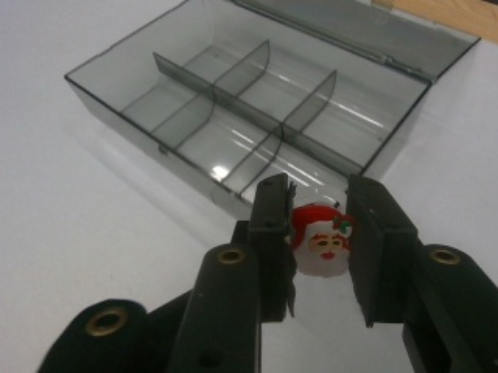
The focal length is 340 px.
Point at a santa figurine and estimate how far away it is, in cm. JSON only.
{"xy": [322, 227], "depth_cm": 9.0}
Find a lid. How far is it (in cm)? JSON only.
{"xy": [405, 42], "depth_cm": 28.3}
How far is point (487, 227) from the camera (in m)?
0.191
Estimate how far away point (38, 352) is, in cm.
16.4
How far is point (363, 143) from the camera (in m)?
0.224
